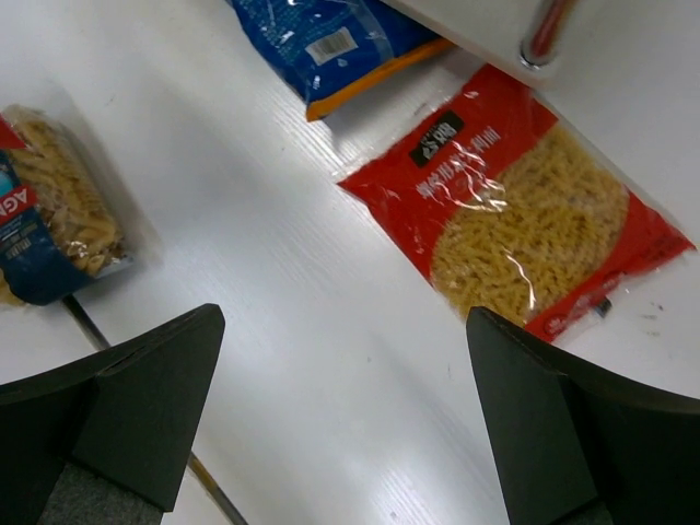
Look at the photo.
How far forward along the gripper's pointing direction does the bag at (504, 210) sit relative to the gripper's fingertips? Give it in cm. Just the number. 16.1
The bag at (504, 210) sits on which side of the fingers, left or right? right
